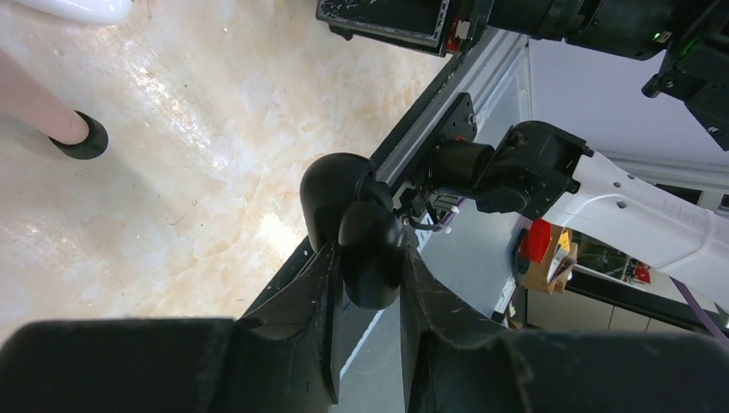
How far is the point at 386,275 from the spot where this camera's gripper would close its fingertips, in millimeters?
23

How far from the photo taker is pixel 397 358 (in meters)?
0.486

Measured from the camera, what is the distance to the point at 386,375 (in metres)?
0.472

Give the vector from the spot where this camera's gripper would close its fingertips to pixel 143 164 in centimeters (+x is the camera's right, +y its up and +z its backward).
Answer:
(-12.5, 4.2, -5.5)

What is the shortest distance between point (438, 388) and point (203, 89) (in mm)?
217

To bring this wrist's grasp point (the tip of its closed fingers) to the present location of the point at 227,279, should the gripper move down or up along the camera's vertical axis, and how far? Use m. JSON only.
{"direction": "down", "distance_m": 0.032}

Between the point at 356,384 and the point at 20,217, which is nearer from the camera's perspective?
the point at 20,217

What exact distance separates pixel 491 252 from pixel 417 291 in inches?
24.73

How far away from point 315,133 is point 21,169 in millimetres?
179

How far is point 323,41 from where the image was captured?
11.03 inches

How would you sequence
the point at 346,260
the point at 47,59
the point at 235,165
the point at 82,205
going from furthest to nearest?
the point at 235,165 → the point at 82,205 → the point at 47,59 → the point at 346,260

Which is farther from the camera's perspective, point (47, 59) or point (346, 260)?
point (47, 59)

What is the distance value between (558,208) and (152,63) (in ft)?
1.085

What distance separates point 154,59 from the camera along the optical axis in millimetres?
195

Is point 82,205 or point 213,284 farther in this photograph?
point 213,284

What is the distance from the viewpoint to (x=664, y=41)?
0.210 meters

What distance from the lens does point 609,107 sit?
0.603 m

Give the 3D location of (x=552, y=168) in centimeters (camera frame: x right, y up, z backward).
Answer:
(16.3, 3.4, -33.2)

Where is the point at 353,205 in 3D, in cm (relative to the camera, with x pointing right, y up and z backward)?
(-0.6, 0.0, -12.4)

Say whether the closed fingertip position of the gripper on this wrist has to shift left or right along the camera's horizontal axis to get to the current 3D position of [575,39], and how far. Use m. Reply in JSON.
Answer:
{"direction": "right", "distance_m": 0.125}

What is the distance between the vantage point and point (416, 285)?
4.01 inches

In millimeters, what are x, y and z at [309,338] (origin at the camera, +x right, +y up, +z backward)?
(-11, -24, -67)

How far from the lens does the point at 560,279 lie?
3332mm

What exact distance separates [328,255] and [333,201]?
1.8 centimetres

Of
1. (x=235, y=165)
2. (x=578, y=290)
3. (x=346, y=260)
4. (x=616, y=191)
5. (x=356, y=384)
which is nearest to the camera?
(x=346, y=260)

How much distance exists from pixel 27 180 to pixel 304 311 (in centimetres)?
16.9

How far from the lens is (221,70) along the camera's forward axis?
0.737 feet
